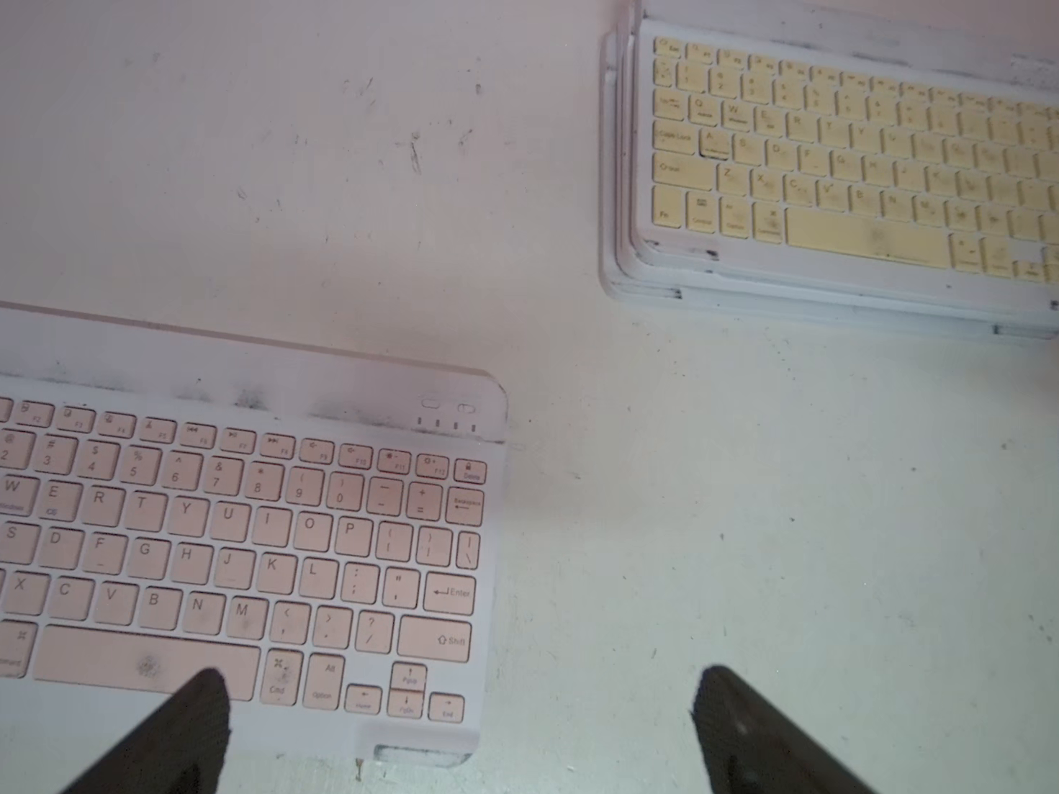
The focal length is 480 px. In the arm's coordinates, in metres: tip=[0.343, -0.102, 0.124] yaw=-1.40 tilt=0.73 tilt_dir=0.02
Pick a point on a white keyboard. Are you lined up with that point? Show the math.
White keyboard: at (119, 541)
Spot straight below the gripper: (427, 624)
Gap right in the picture ≈ -0.125 m
Gap up in the picture ≈ 0.032 m
Picture right, in the arm's axes = (cos(yaw), sin(yaw)) = (cos(-1.40), sin(-1.40)) = (0.170, -0.985)
Picture up, in the arm's axes = (-sin(yaw), cos(yaw)) = (0.985, 0.170)
Move = gap right × picture right + gap up × picture up = -0.125 × (0.170, -0.985) + 0.032 × (0.985, 0.170) = (0.010, 0.129) m
Target = tip + move = (0.343, -0.102) + (0.010, 0.129) = (0.353, 0.027) m
Distance to move = √(0.010² + 0.129²) = 0.129 m
Lined up (within 0.02 m)? 0.129 ≥ 0.02, so no
